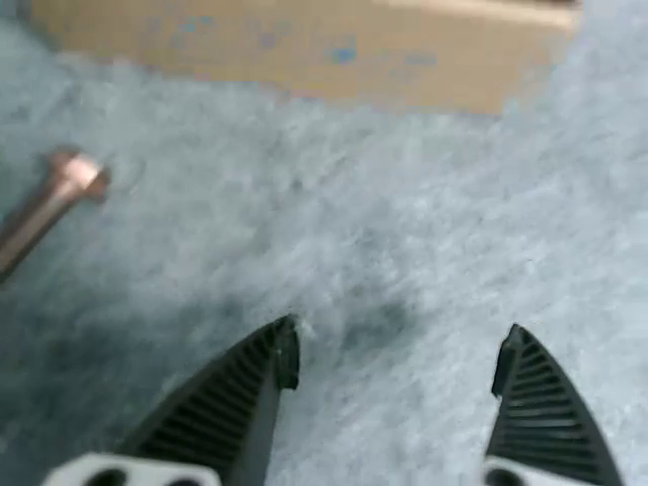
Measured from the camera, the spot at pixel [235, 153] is 6.1 inches away.
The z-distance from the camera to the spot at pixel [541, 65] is 5.5 inches.
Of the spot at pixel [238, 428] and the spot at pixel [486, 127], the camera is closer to the spot at pixel [238, 428].
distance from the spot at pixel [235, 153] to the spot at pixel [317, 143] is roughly 1.1 inches
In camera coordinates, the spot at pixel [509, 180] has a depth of 6.5 inches.
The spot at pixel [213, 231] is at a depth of 5.8 inches.
